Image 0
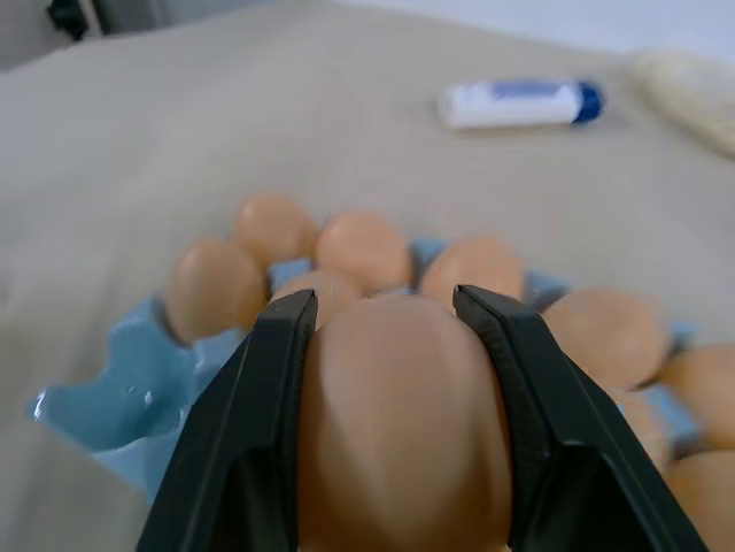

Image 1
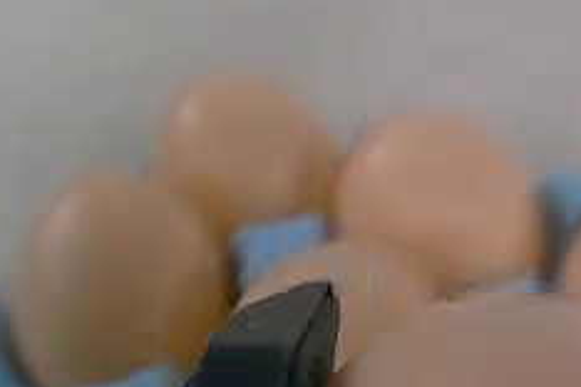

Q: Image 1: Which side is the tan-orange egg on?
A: left
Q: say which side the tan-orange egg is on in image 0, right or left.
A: left
